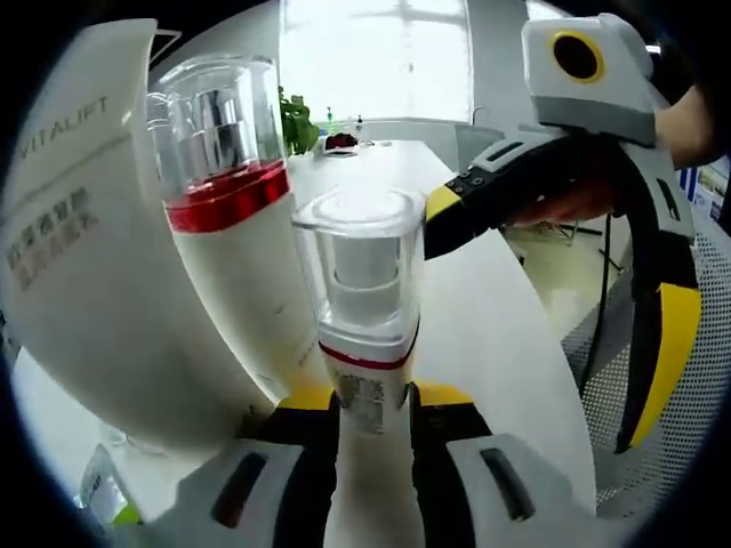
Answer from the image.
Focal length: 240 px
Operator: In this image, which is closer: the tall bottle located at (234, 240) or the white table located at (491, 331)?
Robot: The tall bottle is closer to the camera.
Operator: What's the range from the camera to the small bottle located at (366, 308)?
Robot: Estimated at 0.057m.
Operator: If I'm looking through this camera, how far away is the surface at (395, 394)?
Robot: The surface at (395, 394) sits about 0.075m away.
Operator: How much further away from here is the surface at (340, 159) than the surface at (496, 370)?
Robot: The surface at (340, 159) is farther by 0.708m.
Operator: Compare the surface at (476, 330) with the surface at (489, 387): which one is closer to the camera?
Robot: Closer: the surface at (489, 387)
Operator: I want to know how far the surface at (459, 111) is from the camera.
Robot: Its depth is about 1.768m.
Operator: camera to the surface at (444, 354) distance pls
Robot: Roughly 0.158m.
